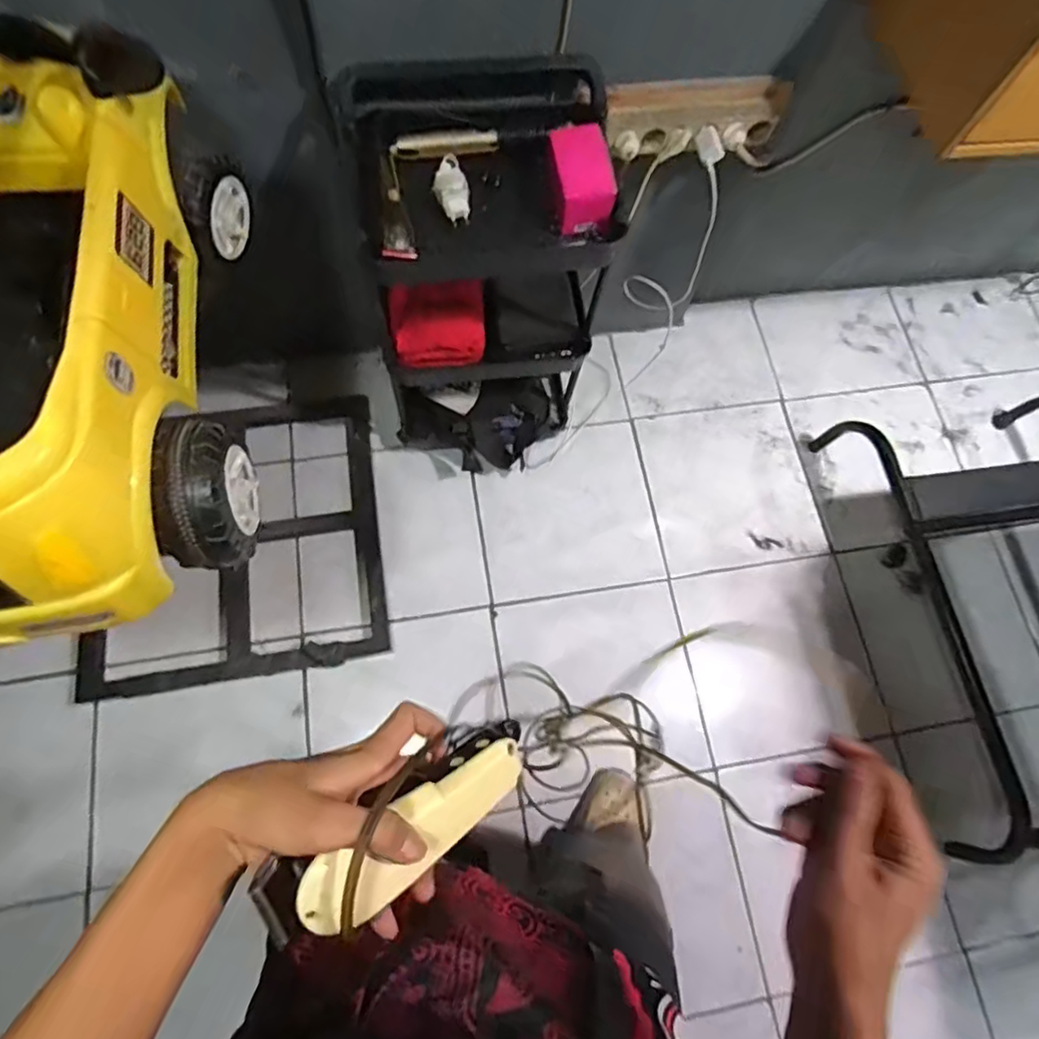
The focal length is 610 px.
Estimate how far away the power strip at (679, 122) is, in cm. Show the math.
Opposite edges: (606, 121), (780, 121)
Real span ≈ 27.5 cm
Span in pixels = 780 − 606 = 174 px
Distance = focal length × real span / span in pixels = 610 × 27.5 / 174 = 96.4 cm
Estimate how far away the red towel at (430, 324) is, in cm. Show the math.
Opposite edges: (388, 322), (485, 322)
Real span ≈ 17.2 cm
Span in pixels = 485 − 388 = 97 px
Distance = focal length × real span / span in pixels = 610 × 17.2 / 97 = 108.2 cm
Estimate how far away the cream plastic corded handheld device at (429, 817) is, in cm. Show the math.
Opposite edges: (298, 918), (520, 757)
Real span ≈ 15.4 cm
Span in pixels = √((520 − 298)² + (918 − 757)²) = 274 px
Distance = focal length × real span / span in pixels = 610 × 15.4 / 274 = 34.3 cm
